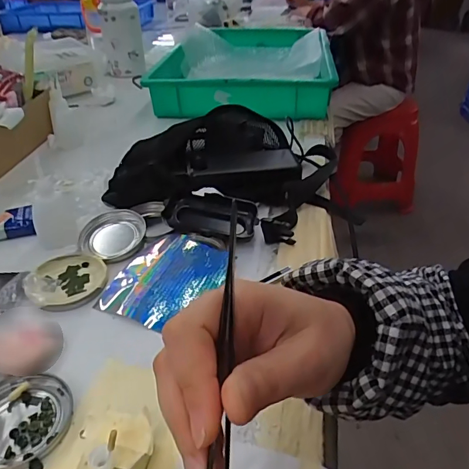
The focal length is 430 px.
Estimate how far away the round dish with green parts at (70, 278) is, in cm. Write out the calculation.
Endpoints: (23, 289), (107, 273)
Physical span: about 9.0 cm
Span in the image = sqrt((107 - 23)^2 + (289 - 273)^2) = 86 px
Depth = focal length * physical span / span in the image = 430 * 9.0 / 86 = 45.0 cm
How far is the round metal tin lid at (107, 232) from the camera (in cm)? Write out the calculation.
Endpoints: (79, 235), (144, 235)
Physical span: about 7.9 cm
Span in the image = 144 - 79 = 65 px
Depth = focal length * physical span / span in the image = 430 * 7.9 / 65 = 52.3 cm
